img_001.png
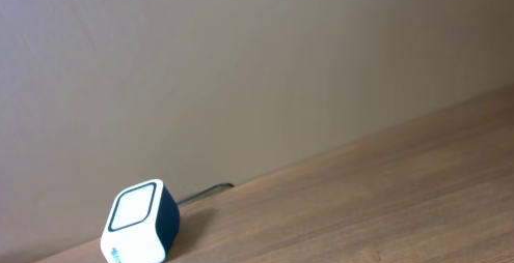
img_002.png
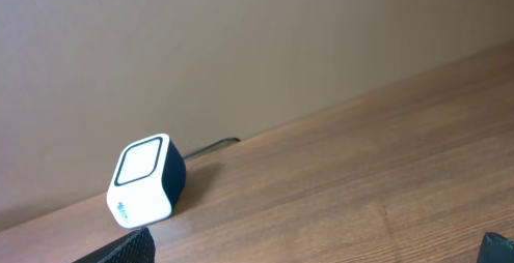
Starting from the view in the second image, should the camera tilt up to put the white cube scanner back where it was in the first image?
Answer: yes
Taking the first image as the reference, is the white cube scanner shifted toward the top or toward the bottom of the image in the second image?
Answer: toward the top
